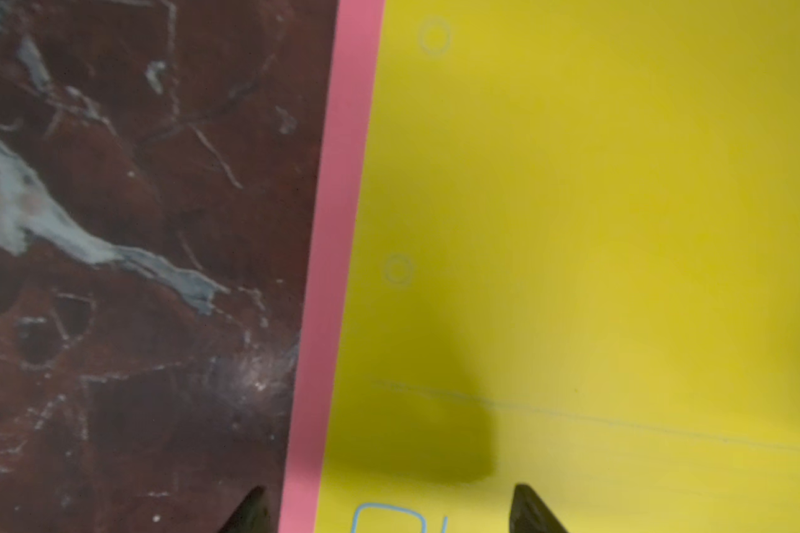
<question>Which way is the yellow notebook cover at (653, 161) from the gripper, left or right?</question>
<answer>right</answer>
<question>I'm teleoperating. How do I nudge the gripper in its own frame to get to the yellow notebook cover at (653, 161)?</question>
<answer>right by 6.2 cm, up by 6.5 cm, forward by 3.5 cm</answer>
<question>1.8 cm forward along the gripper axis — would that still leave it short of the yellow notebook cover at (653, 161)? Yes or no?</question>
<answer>yes</answer>
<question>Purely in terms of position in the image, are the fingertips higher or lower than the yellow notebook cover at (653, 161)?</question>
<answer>lower</answer>
